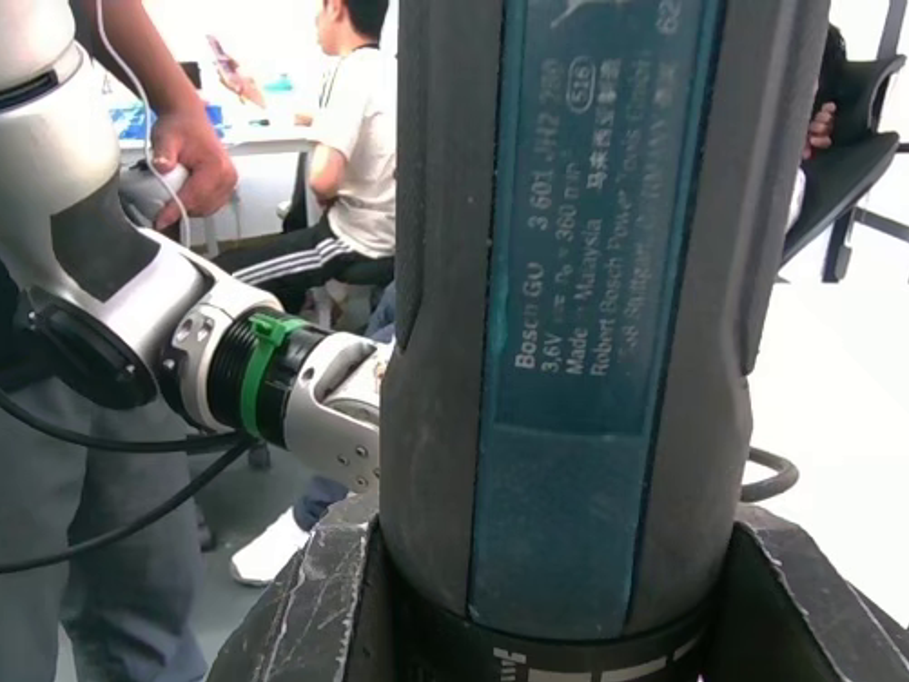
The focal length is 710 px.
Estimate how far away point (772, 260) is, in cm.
6.2
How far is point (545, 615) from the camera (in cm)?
6.8
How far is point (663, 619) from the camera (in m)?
0.070
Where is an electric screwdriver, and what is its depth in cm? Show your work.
Location: (568, 427)
Opposite edges: (384, 407), (750, 424)
Size in the image = √((750 − 384)² + (424 − 407)²) = 366 px
Real size ≈ 3.4 cm
Distance from the camera = focal length × real size / size in the image = 710 × 3.4 / 366 = 6.6 cm
